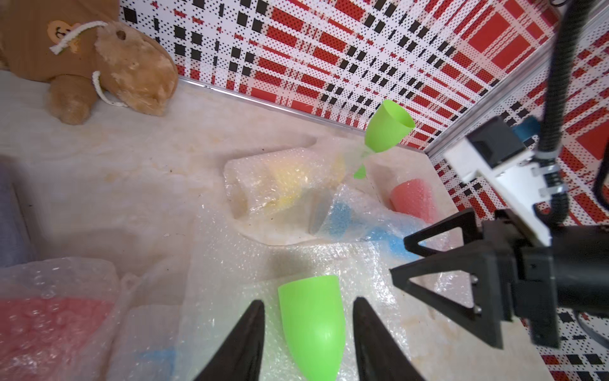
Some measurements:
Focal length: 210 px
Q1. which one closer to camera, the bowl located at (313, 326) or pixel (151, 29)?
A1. the bowl located at (313, 326)

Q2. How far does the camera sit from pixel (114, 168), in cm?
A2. approx. 31 cm

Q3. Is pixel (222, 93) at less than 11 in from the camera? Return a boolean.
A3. false

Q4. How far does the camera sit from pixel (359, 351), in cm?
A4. approx. 8 cm

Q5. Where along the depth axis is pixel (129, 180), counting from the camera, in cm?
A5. approx. 31 cm

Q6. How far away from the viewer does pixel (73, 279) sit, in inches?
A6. approx. 7 in

